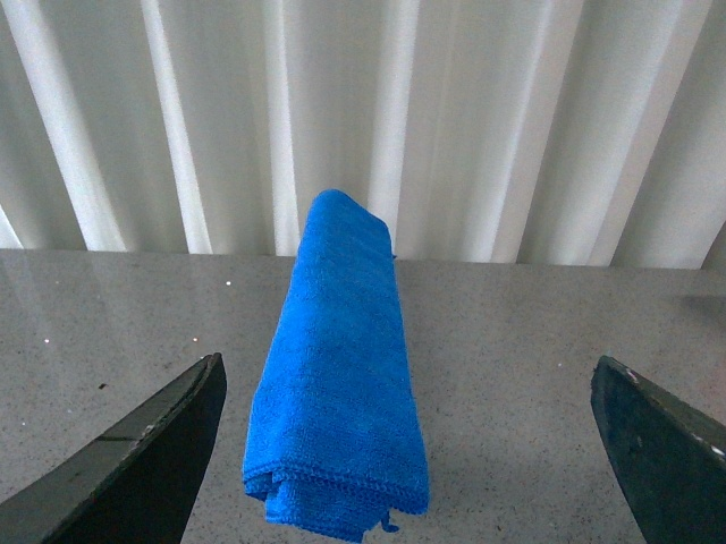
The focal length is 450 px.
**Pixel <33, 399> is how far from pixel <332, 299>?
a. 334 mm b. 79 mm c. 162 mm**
a

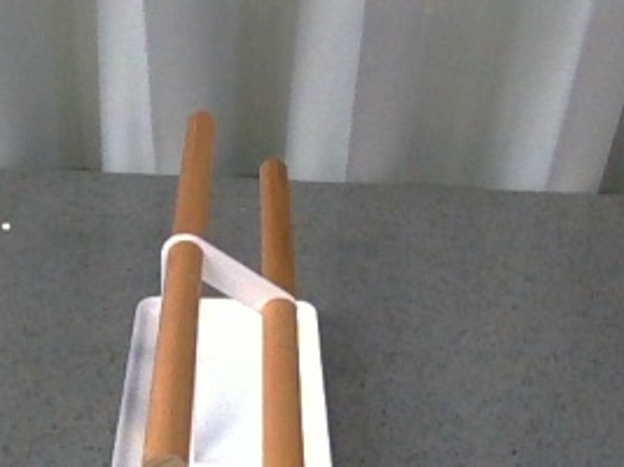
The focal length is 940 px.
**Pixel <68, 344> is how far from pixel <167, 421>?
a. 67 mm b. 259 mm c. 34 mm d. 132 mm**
b

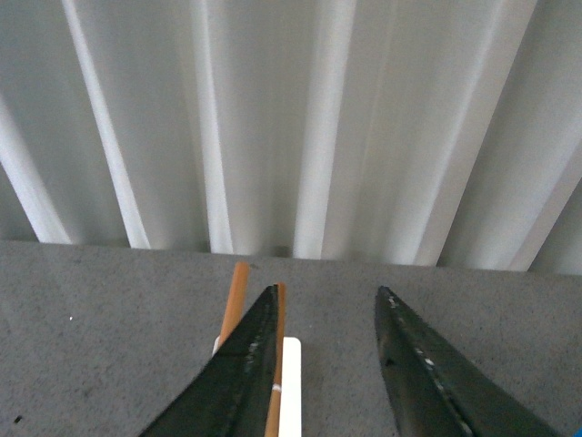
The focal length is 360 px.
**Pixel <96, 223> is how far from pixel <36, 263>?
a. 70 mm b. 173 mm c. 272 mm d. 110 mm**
d

